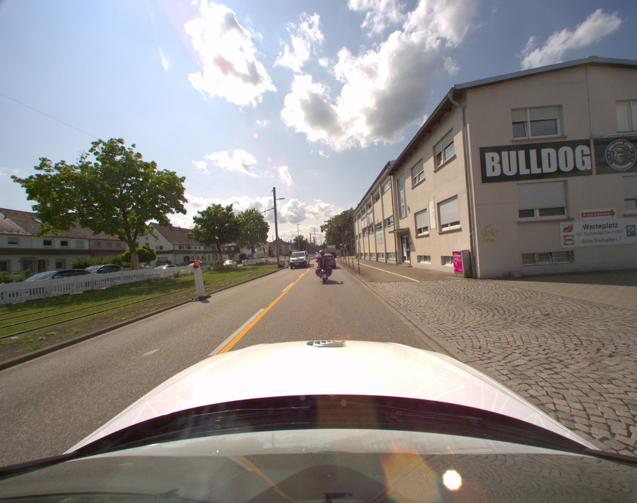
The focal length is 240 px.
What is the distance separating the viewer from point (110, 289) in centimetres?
1528

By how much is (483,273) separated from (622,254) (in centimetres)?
542

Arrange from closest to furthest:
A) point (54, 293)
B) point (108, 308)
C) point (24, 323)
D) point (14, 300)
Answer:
point (24, 323) < point (108, 308) < point (14, 300) < point (54, 293)

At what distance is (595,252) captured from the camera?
931 cm

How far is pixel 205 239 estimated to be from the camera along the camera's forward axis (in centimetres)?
3476

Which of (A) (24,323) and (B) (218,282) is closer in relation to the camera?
(A) (24,323)

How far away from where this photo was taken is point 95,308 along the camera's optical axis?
9233 mm

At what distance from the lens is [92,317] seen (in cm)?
758

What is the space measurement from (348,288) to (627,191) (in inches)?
458

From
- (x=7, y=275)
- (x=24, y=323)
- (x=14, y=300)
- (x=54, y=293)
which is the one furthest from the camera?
(x=7, y=275)

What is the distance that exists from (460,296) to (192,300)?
9.13m

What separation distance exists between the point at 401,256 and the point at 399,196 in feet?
15.3

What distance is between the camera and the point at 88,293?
1446cm

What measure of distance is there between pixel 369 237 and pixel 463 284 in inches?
922

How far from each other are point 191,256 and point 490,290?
210ft

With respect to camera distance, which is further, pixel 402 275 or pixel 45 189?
pixel 45 189

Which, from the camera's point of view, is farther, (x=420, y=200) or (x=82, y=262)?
(x=82, y=262)

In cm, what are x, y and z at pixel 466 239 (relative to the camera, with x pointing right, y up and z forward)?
(607, 45, 1010)

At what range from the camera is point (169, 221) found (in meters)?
24.3

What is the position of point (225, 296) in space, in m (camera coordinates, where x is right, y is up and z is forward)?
(-4.03, -1.87, 9.81)

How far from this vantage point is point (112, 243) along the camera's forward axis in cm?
3745

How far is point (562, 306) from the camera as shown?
195 inches

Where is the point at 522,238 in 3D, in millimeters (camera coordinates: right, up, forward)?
(7783, 450, 9318)
